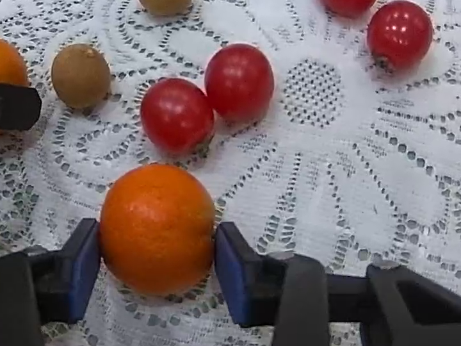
Relative to the orange seen at (157, 215), the small brown fruit seen at (79, 65) is on the left in the image.
Sliding the orange seen at (157, 215) over to the small brown fruit seen at (79, 65) would move it in the image in this vertical direction: up.
Pushing the small brown fruit seen at (79, 65) to the orange seen at (157, 215) moves it, in depth from the camera, closer
